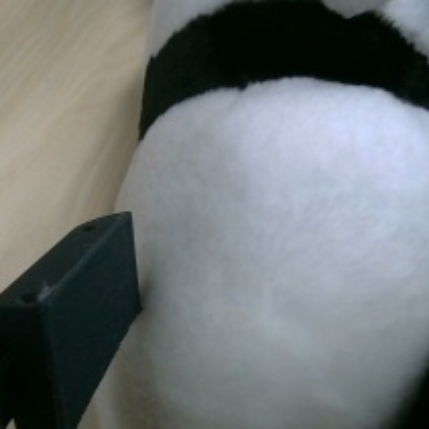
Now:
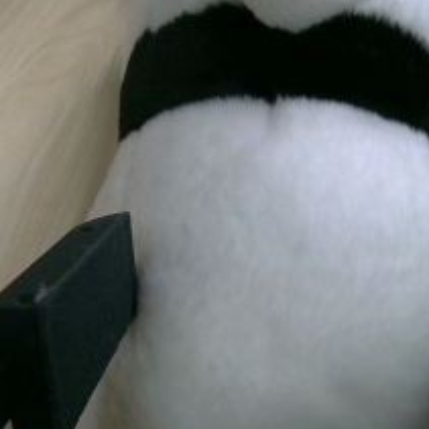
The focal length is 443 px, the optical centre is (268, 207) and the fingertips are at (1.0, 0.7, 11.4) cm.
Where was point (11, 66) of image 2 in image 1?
[66, 92]
